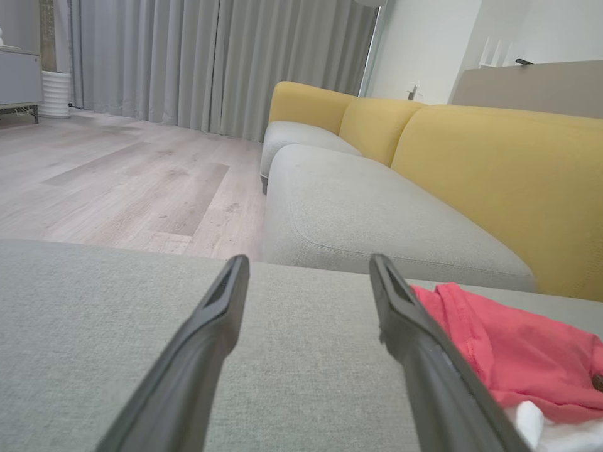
### Give an estimate of the distance between the point at (134, 132) and the yellow backrest near (532, 182). (in metres) Return JSON.
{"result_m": 2.84}

### what is distance between the point at (154, 46) and the point at (288, 89)
(in metres) Return JSON.
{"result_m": 1.55}

### How far away does the yellow backrest near (532, 182) sit from the point where this was shot, in metres? Return JSON.
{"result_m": 0.74}

### Can you measure the point at (120, 233) to the point at (288, 274), in metres? Return JSON.
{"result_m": 0.94}

